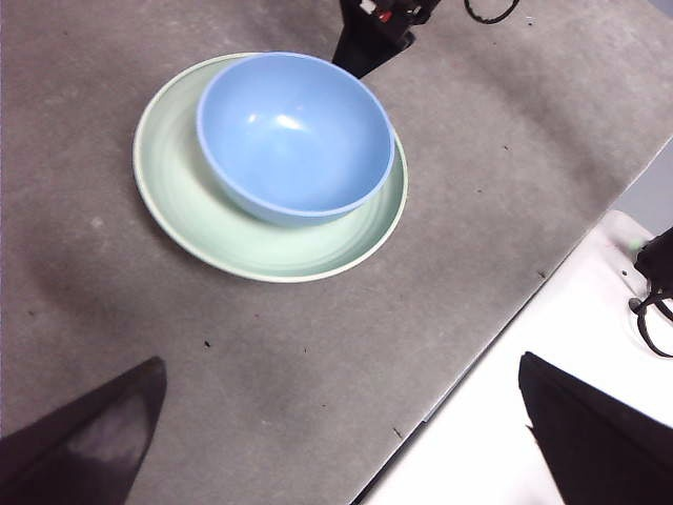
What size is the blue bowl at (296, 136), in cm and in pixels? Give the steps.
Actual span ≈ 15.2 cm
Edge pixels: (254, 55), (338, 216)
Span in the image = √((338 − 254)² + (216 − 55)²) = 182 px
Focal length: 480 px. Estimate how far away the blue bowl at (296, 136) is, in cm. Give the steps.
Depth = focal length × actual span / span in the image = 480 × 15.2 / 182 = 40.1 cm
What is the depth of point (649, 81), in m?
0.690
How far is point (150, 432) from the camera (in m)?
0.114
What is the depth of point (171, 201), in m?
0.374
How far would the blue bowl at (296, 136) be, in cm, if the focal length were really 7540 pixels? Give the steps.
Depth = focal length × actual span / span in the image = 7540 × 15.2 / 182 = 629.7 cm
